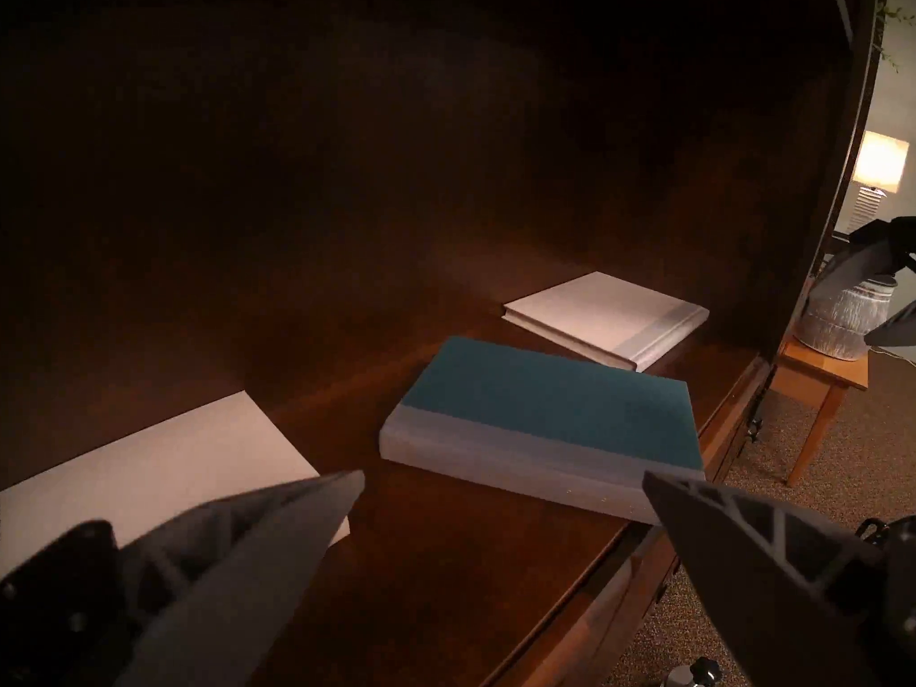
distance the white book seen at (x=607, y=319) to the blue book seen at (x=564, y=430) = 26.0 cm
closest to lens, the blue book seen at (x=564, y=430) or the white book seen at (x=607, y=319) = the blue book
